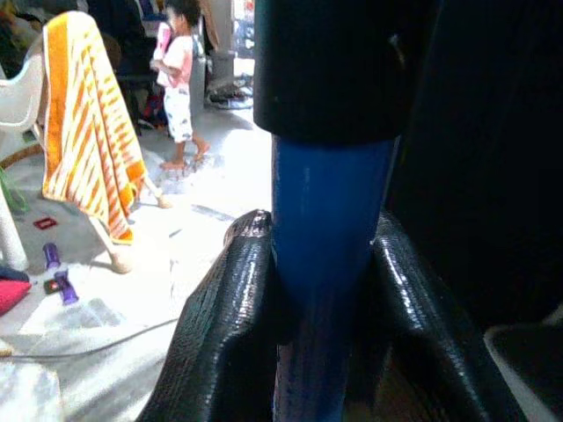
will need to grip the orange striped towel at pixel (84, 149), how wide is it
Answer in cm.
29.7

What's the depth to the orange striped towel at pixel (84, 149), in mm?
1210

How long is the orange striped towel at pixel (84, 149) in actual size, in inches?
26.2

